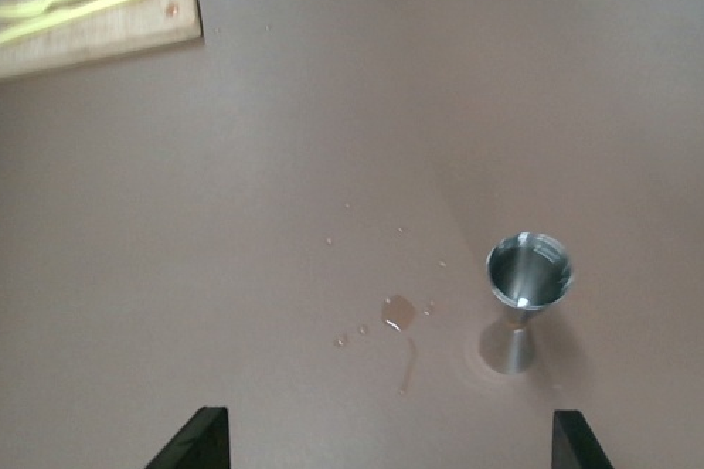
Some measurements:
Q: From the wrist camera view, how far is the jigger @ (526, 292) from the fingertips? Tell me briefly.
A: From the end effector fingertips to the jigger @ (526, 292) it is 21.1 cm.
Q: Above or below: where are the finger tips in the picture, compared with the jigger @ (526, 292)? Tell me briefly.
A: The finger tips appear below the jigger @ (526, 292) in the picture.
